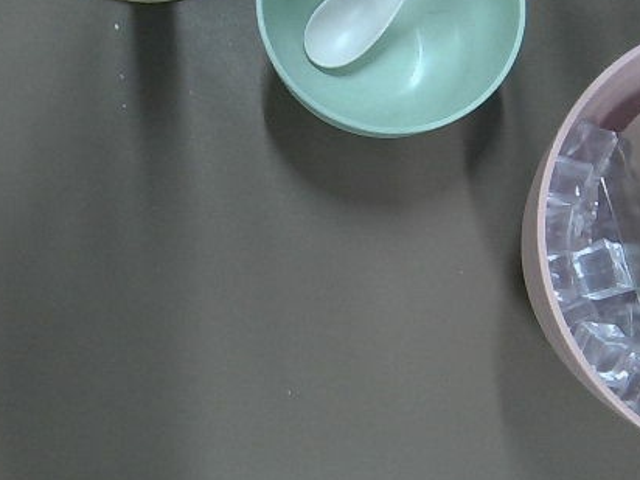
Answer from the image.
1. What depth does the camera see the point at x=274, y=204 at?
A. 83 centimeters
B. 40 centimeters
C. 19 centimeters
B
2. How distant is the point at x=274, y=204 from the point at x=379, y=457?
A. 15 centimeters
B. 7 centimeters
A
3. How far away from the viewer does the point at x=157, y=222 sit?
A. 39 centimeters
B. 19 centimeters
A
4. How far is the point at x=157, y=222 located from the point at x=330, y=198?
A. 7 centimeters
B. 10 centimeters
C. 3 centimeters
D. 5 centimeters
B
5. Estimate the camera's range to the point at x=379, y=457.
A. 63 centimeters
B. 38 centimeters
B
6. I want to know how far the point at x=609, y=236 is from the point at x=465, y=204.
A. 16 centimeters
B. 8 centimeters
B
